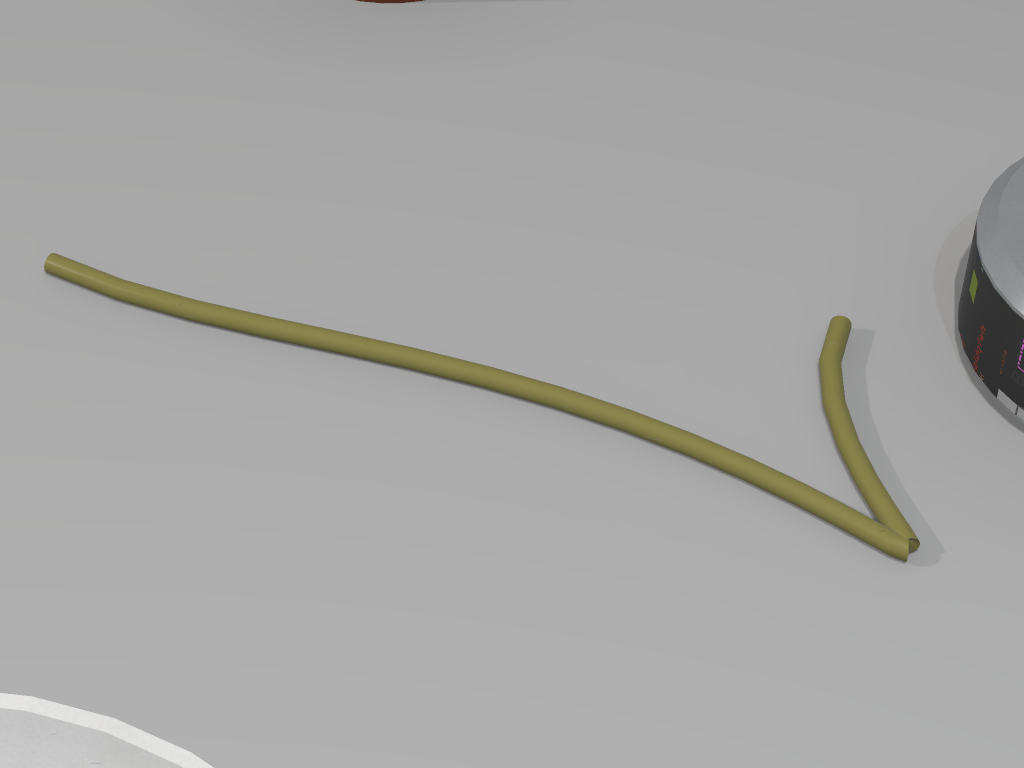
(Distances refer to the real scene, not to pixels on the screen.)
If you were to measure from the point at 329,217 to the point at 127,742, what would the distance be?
0.679ft

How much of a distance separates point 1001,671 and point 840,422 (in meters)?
0.070

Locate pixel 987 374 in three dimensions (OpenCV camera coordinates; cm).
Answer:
(10.5, -0.2, 48.2)

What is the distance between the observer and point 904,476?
470mm

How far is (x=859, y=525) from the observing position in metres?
0.454

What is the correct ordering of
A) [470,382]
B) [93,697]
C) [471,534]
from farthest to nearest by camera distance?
[470,382] → [471,534] → [93,697]

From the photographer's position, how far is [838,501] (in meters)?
0.458

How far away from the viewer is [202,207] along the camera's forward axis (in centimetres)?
53.3

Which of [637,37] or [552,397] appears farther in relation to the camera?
[637,37]

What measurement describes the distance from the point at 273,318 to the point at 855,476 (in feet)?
0.446

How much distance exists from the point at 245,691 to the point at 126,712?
23mm

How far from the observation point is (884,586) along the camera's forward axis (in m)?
0.447

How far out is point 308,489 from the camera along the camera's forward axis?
46.5cm

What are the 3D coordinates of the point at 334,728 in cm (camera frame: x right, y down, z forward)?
(-3.4, 6.6, 41.9)

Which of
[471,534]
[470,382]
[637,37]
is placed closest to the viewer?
[471,534]

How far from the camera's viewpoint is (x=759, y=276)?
0.517 meters

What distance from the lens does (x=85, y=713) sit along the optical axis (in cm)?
35.3

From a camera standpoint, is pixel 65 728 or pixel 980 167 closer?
pixel 65 728

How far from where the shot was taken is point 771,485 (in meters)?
0.463

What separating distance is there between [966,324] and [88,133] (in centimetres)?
22.5

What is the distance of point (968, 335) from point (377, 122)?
164mm

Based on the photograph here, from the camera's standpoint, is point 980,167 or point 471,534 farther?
point 980,167

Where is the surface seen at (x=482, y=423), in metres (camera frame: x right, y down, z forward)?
(-0.007, 0.009, 0.480)
